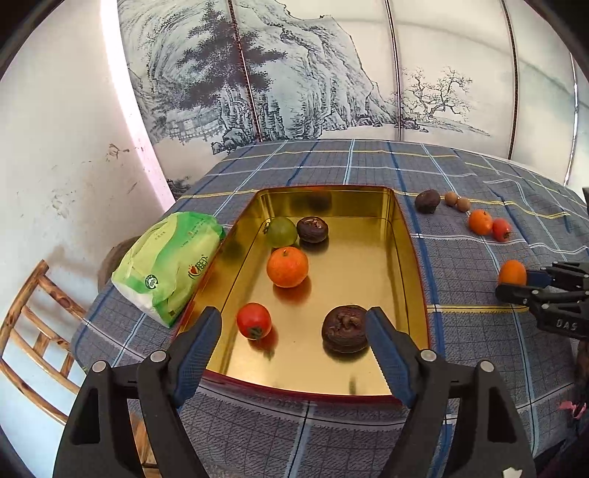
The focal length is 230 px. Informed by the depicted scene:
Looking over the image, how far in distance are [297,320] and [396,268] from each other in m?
0.117

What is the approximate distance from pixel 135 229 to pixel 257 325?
95.5 centimetres

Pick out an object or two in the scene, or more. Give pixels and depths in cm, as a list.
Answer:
- dark wrinkled fruit (345, 332): 15.6 cm
- green fruit (281, 231): 25.5 cm
- gold-lined toffee tin (401, 235): 21.4 cm
- red fruit (254, 321): 17.1 cm

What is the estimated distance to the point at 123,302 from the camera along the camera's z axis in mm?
242

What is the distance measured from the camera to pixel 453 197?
28.2 centimetres

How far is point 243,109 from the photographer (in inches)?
26.20

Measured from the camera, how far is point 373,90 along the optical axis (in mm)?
571

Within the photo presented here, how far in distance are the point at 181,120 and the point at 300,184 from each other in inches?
25.95

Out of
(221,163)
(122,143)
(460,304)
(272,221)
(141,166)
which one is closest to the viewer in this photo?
(460,304)

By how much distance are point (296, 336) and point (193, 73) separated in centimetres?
86.9

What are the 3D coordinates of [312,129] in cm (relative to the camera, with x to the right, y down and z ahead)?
(6.7, -41.2, 70.0)

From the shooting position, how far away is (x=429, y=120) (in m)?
0.583

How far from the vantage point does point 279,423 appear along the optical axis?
0.130 m

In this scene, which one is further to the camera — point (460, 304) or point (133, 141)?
point (133, 141)

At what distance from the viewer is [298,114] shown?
2.189ft

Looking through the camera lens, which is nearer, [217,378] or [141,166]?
[217,378]

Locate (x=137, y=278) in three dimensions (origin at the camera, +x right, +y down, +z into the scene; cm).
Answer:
(-16.5, 3.1, 19.8)

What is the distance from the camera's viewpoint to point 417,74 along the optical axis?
48.6 centimetres
